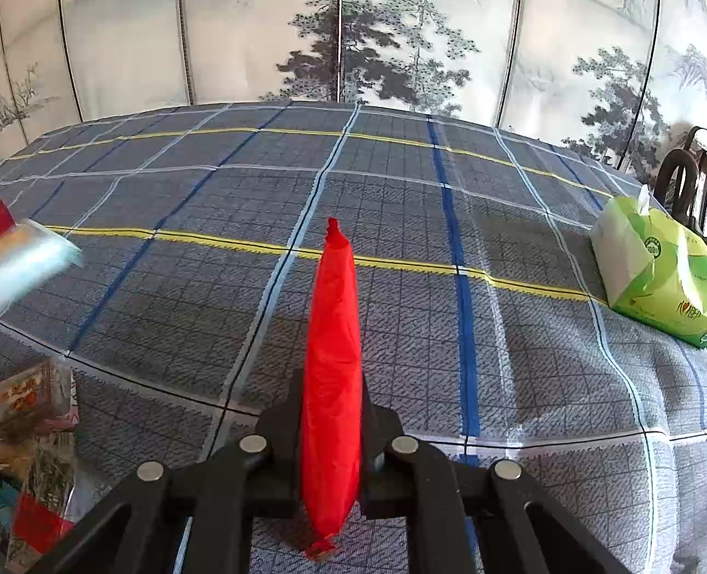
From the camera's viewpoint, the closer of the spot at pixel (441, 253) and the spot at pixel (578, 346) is the spot at pixel (578, 346).
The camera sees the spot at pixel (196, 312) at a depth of sixteen centimetres.
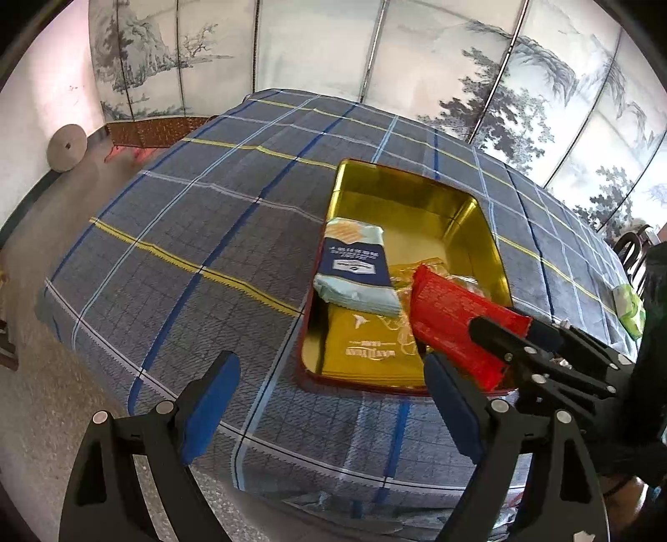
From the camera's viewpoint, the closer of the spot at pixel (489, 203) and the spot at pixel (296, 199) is the spot at pixel (296, 199).
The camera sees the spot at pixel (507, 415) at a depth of six centimetres.
